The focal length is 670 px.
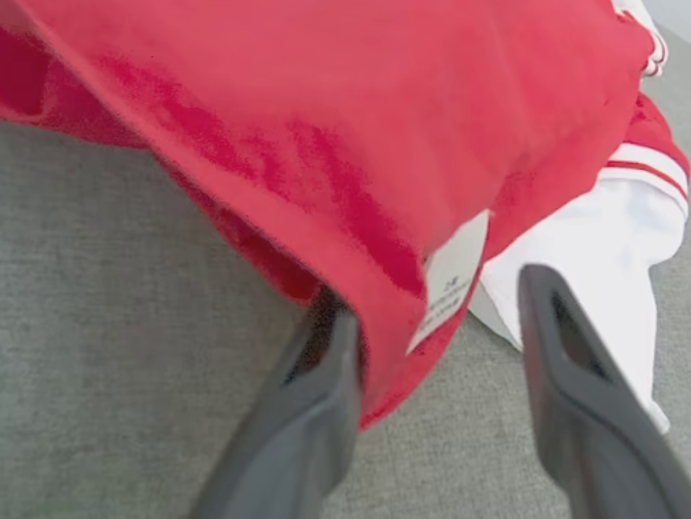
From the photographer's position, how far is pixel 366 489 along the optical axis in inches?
6.08

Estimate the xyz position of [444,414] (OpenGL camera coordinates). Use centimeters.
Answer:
(2.5, -3.9, -17.4)

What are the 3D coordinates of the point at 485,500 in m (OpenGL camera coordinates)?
(0.035, -0.060, -0.170)

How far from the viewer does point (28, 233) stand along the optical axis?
0.461 ft

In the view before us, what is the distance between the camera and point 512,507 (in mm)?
174

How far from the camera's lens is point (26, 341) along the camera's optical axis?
0.434 feet

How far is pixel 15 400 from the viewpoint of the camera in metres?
0.13

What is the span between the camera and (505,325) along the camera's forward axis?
194 millimetres

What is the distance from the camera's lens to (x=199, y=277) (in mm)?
156

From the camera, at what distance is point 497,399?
0.19 meters

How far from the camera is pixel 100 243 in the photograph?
147 millimetres
